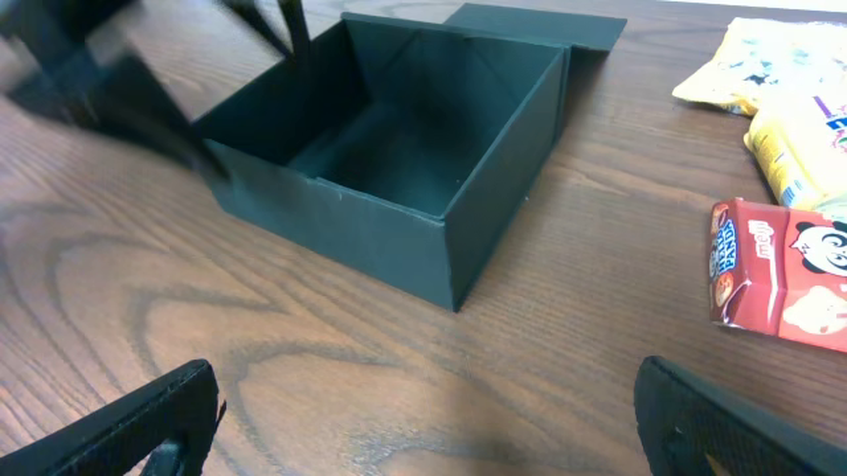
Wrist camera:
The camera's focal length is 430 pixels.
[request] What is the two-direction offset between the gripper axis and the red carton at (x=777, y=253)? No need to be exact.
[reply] Right by 17 cm; down by 2 cm
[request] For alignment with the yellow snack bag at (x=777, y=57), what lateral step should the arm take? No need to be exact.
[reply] Right by 28 cm
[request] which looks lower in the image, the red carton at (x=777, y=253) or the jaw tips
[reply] The jaw tips
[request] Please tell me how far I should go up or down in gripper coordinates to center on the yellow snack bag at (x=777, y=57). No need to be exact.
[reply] Up by 6 cm
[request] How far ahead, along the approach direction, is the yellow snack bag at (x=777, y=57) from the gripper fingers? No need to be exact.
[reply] About 30 cm
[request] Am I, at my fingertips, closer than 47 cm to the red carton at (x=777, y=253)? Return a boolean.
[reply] True
